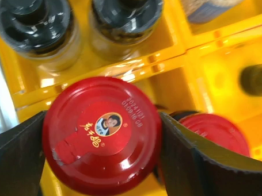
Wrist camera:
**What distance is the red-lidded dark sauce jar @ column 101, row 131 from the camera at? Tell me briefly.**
The depth of the red-lidded dark sauce jar @ column 101, row 131 is 0.113 meters.

